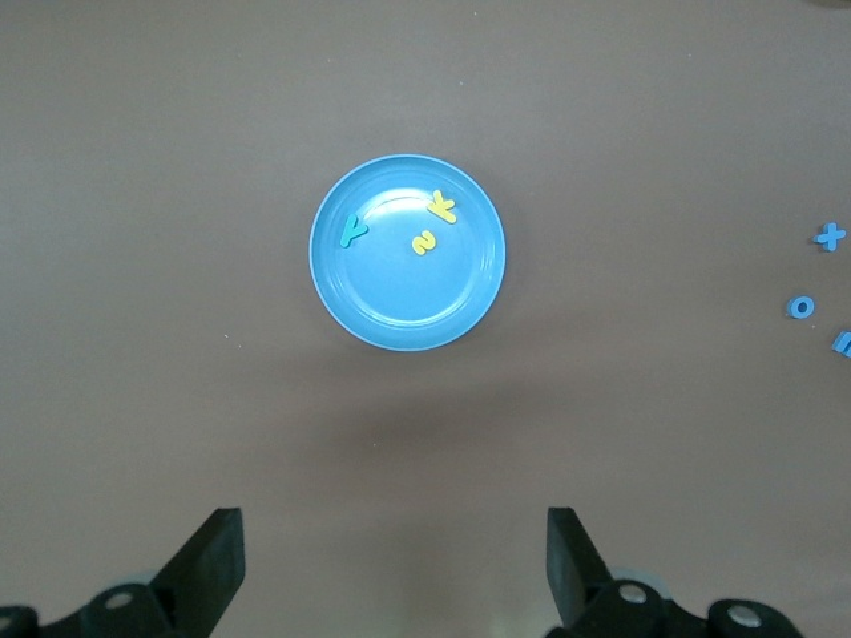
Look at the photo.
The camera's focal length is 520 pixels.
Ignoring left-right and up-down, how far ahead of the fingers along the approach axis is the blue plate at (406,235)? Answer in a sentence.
Along the gripper's pointing direction, the blue plate at (406,235) lies ahead of the fingertips by 384 mm.
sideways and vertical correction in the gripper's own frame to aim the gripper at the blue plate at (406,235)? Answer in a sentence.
It's 15 mm to the left and 121 mm up in the gripper's frame.
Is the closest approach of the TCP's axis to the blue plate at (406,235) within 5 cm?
No
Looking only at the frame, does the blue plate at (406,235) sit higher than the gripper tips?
Yes.
